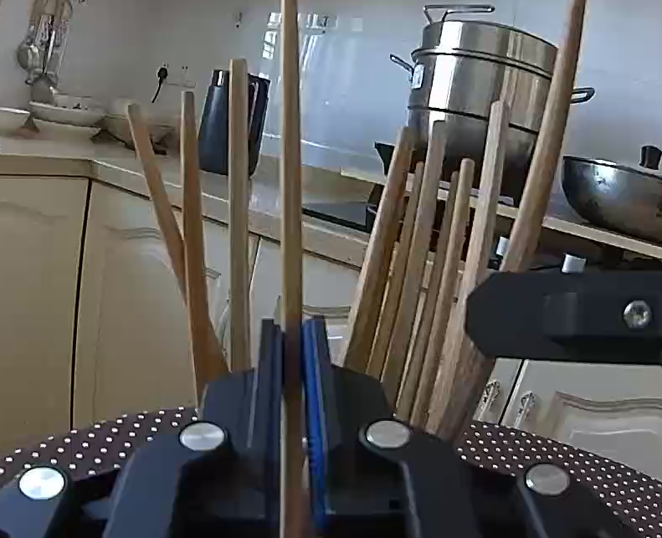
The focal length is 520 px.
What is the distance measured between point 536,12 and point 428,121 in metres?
0.517

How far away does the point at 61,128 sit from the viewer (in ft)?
3.870

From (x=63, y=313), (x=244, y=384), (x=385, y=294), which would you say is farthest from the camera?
(x=63, y=313)

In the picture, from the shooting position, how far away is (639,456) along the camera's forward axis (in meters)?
0.550

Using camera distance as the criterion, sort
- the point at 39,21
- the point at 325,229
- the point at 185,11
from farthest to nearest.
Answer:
the point at 185,11 → the point at 39,21 → the point at 325,229

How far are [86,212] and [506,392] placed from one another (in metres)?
0.792

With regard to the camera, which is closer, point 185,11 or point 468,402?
point 468,402

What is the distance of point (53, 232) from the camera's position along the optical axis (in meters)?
0.846

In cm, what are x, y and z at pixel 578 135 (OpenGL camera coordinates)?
(56.3, 28.0, -103.5)

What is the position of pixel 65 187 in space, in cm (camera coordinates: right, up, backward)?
(-48.4, 14.1, -84.4)

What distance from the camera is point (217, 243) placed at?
780 mm

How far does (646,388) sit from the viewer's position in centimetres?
53.7

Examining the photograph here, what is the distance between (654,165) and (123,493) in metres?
0.898

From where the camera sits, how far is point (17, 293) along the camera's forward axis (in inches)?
31.95

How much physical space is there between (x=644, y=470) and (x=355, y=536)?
2.195ft

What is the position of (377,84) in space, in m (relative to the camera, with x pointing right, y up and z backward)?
(0.124, 0.460, -1.236)

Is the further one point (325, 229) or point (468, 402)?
point (325, 229)

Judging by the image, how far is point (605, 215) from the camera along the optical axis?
0.711 m

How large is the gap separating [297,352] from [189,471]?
50mm

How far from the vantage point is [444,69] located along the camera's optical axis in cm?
77.7

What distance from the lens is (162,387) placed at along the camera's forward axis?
883mm

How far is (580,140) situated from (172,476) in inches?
46.00

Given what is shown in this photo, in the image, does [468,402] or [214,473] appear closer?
[214,473]
